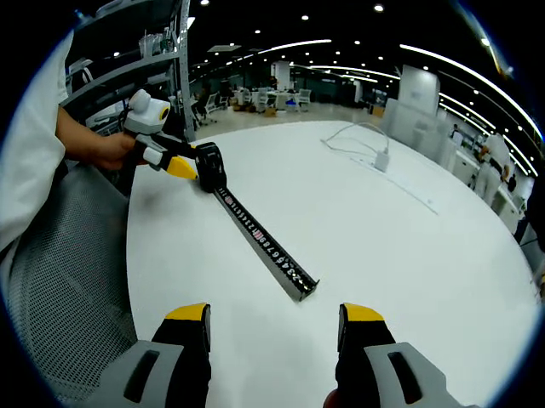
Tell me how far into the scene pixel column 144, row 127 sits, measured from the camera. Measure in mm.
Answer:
209 millimeters
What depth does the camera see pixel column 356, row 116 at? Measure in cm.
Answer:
393.2 centimeters
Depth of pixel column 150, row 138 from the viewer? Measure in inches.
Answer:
8.8 inches
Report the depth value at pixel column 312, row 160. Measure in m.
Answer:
0.433 meters
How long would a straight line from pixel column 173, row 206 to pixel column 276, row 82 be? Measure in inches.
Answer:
219.8 inches
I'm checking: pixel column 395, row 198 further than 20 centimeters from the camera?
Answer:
yes
